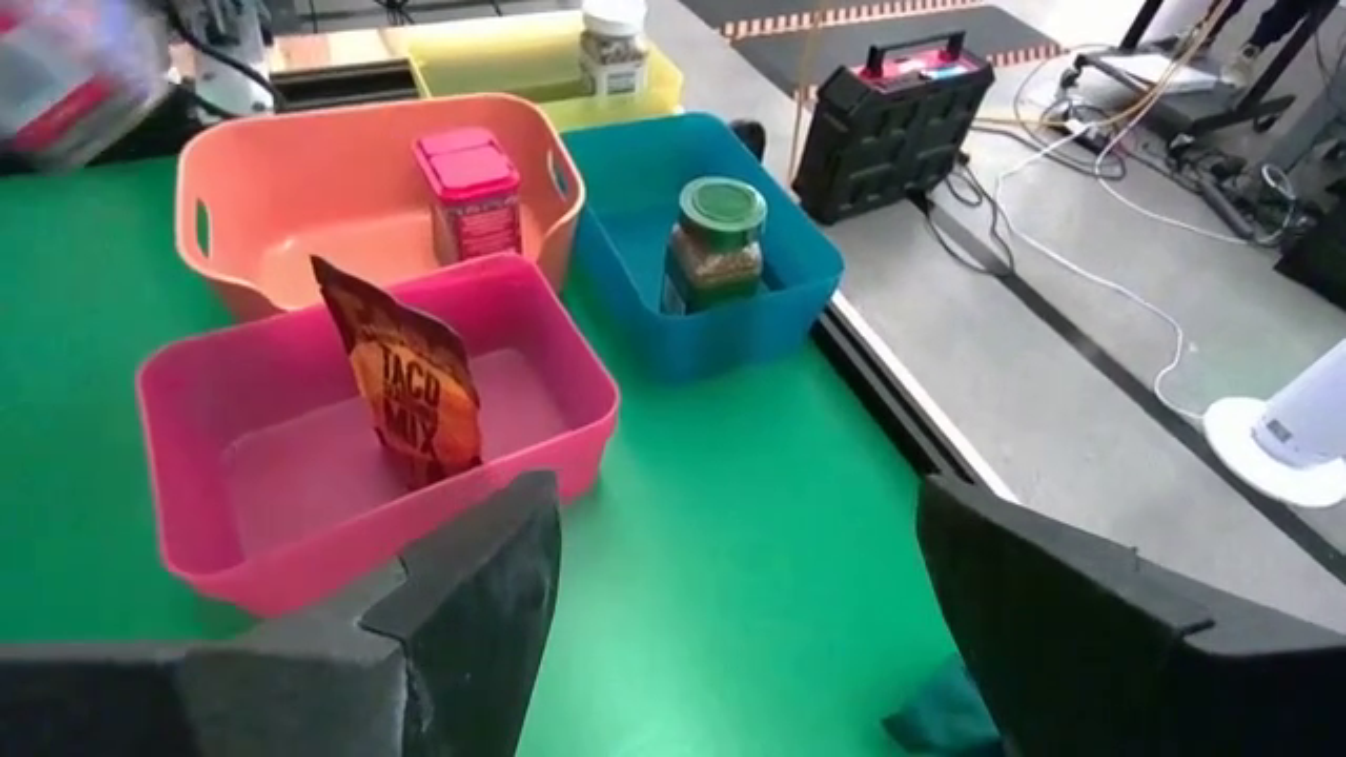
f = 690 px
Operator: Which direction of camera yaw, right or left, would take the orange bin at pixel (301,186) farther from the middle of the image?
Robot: right
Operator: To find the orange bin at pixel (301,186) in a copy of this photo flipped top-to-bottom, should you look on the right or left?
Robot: left
